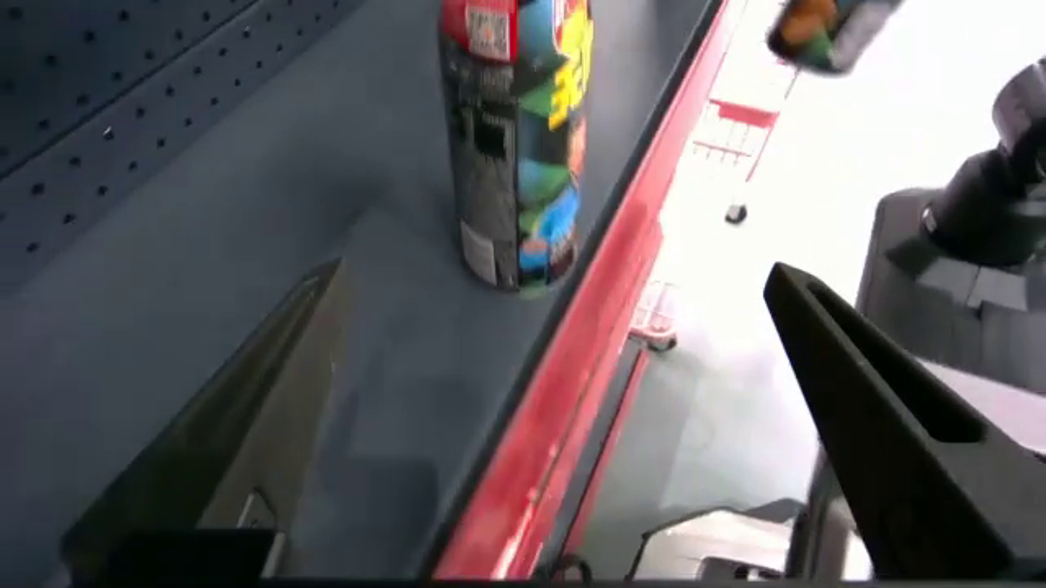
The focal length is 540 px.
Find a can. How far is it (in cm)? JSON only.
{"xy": [514, 41], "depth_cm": 19.5}
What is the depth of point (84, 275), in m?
0.314
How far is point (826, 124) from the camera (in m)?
1.783
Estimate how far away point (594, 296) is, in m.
0.309
